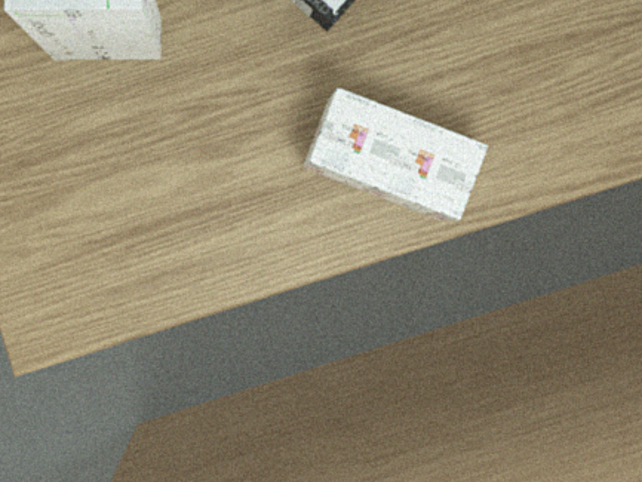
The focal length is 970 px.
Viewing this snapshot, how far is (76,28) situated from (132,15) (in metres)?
0.061

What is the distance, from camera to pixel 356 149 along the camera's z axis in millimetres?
764

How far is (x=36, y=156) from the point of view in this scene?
806 millimetres

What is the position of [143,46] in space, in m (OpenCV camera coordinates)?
(-0.142, -0.155, 0.759)

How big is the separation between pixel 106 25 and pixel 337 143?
0.660ft

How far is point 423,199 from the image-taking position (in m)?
0.769

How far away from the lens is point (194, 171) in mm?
819

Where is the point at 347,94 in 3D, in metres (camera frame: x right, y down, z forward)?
(0.021, -0.116, 0.763)

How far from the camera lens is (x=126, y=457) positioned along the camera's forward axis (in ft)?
4.088

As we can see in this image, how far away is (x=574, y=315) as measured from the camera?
1.299m

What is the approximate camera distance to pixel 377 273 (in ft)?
4.960

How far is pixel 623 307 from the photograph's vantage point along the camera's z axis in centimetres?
125.2

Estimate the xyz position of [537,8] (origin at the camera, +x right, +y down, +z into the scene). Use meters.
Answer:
(0.185, -0.200, 0.846)

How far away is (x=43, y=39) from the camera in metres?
0.720
